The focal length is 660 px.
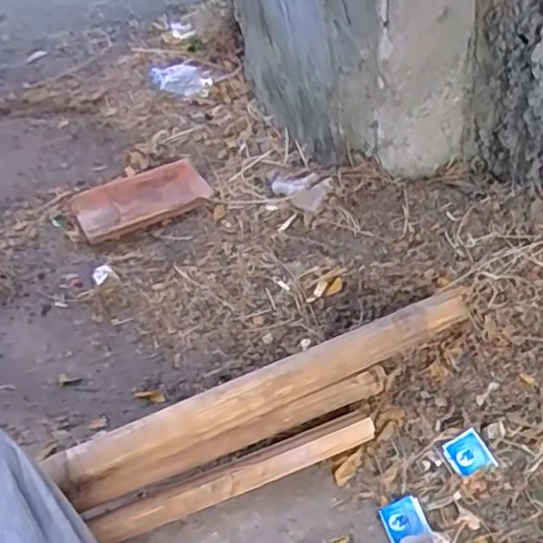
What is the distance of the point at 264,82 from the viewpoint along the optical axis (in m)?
1.76

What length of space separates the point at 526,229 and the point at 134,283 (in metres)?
0.76

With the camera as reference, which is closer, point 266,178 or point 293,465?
point 293,465

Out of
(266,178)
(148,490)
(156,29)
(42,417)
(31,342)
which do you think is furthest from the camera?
(156,29)

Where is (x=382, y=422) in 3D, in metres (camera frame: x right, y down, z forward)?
(0.172, 0.236, 1.005)

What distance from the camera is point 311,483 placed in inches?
37.94

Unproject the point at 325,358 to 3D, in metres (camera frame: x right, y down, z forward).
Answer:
(0.080, 0.130, 0.972)

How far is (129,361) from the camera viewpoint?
3.954ft

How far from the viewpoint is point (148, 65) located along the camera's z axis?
199.4 centimetres

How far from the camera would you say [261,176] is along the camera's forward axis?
59.71 inches

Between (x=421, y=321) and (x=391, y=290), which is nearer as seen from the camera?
(x=421, y=321)

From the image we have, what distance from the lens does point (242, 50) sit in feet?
6.15

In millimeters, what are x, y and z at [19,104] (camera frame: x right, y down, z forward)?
(-680, -449, 1954)

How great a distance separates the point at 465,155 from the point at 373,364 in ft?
1.92

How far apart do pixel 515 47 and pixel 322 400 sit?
713 mm

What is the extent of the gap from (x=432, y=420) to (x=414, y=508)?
14.7 cm

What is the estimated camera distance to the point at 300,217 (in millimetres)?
1357

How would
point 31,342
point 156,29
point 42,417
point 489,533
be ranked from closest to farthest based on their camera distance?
point 489,533
point 42,417
point 31,342
point 156,29

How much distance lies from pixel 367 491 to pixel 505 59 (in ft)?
2.65

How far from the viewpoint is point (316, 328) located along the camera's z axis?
115.6cm

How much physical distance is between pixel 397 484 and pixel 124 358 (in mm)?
545

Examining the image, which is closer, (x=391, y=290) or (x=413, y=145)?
(x=391, y=290)

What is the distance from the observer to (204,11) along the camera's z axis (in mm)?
2066
